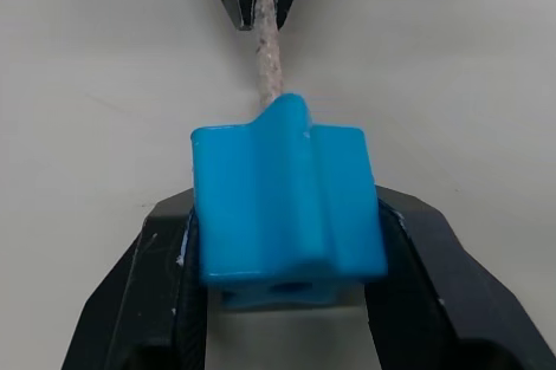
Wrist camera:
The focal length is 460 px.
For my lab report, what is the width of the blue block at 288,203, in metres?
Roughly 0.031 m.
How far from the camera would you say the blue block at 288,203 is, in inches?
Its depth is about 2.8 in.
